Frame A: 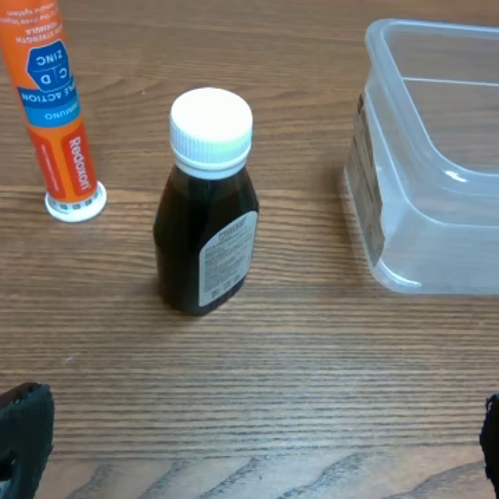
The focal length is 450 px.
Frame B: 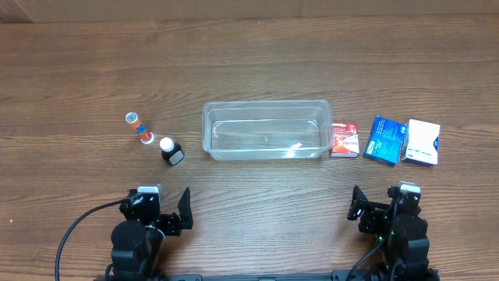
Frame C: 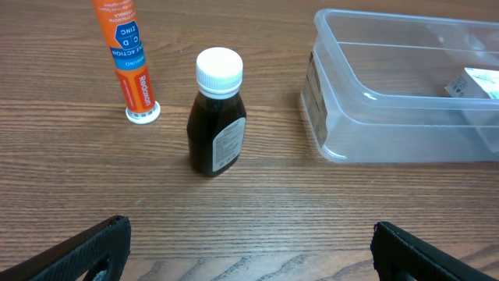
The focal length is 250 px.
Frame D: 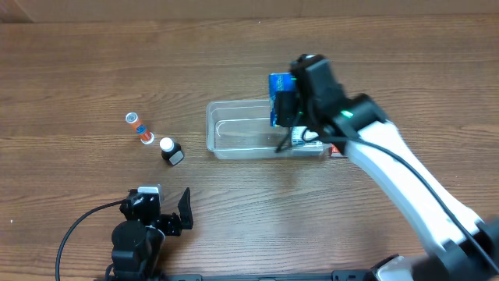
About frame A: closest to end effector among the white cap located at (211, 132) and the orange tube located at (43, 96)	the white cap
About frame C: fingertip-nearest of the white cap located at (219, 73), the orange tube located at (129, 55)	the white cap
